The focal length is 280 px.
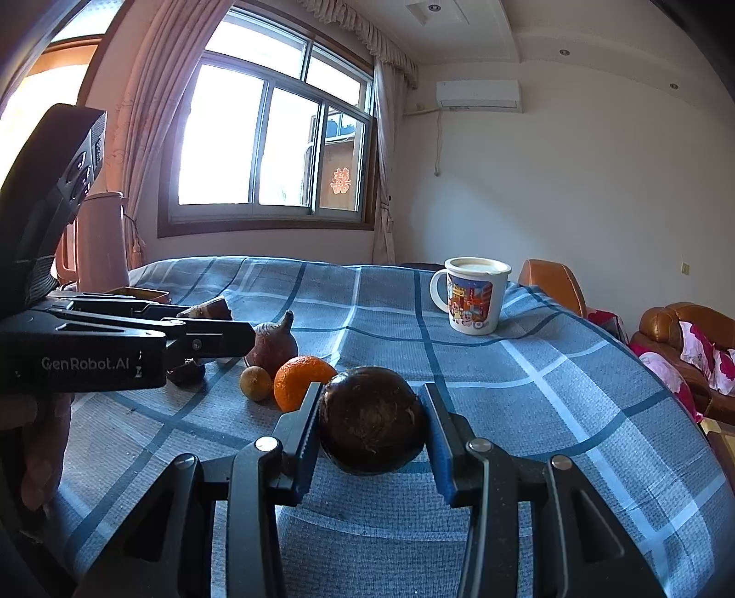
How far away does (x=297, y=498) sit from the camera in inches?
2.54

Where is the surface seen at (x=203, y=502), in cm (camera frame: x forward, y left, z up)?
(5.8, 4.8, -5.3)

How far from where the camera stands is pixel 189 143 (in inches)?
40.09

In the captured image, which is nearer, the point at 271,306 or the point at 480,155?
the point at 271,306

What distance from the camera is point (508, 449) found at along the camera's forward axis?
0.17 meters

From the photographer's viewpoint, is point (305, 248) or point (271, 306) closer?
point (271, 306)

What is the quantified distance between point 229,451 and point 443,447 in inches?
5.47

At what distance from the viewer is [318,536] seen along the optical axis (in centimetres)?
10.1

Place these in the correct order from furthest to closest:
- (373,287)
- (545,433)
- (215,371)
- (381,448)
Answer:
1. (373,287)
2. (215,371)
3. (545,433)
4. (381,448)

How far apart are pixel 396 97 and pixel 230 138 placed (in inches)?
64.74

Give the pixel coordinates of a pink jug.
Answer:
[101, 239]

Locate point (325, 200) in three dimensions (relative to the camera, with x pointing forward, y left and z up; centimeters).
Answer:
(206.0, 35.4, 91.1)

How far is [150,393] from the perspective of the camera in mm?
180

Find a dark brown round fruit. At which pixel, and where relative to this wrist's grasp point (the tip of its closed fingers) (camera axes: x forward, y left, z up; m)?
[372,421], offset (-0.038, 0.001, 0.001)

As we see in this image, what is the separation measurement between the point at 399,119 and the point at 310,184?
1206mm

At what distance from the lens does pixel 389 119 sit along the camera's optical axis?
2.00m

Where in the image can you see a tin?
(137, 293)

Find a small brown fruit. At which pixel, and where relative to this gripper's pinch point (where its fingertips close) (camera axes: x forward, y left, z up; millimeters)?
(255, 382), offset (68, 88, -13)

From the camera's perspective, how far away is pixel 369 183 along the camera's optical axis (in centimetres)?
228.8

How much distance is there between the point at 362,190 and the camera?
227.0cm

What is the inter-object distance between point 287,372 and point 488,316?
0.948 ft
